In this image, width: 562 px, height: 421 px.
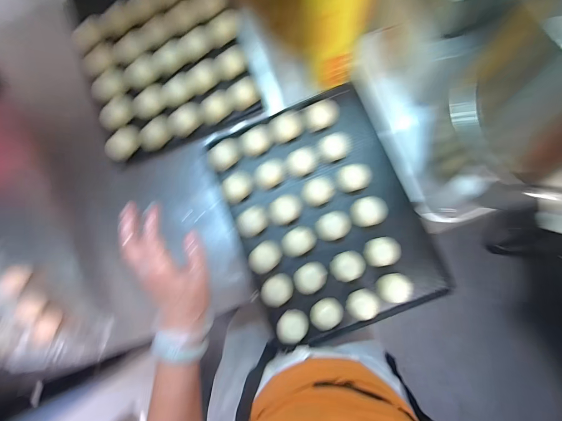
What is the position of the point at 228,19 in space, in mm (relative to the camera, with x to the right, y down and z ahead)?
(-109, -399, 607)

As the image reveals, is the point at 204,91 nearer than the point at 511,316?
Yes

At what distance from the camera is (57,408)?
804 mm

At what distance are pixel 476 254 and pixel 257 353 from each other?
4.203 feet

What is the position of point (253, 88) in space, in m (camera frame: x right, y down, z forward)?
(-0.057, -0.250, 0.597)

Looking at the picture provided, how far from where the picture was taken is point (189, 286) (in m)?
0.332

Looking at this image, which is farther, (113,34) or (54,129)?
(54,129)

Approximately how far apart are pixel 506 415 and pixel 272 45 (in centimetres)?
180.8

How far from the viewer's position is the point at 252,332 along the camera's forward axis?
2.378 ft

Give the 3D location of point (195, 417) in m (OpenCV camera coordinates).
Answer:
(-0.097, 0.234, 0.330)

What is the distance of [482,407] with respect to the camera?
1374mm

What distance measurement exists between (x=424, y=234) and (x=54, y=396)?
1.071 metres

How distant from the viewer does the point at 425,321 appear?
1.516m

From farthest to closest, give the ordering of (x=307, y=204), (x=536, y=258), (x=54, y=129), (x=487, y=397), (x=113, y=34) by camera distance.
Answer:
(x=487, y=397), (x=536, y=258), (x=54, y=129), (x=113, y=34), (x=307, y=204)

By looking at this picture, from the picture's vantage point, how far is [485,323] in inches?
53.92

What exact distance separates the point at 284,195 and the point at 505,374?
1482 millimetres

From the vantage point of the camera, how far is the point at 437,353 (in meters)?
1.485

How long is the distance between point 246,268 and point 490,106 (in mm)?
453

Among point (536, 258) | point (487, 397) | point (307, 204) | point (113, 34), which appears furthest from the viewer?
point (487, 397)

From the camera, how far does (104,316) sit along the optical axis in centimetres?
59.9

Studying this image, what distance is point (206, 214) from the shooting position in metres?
0.589

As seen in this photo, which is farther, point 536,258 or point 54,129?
point 536,258

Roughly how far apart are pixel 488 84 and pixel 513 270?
4.384ft
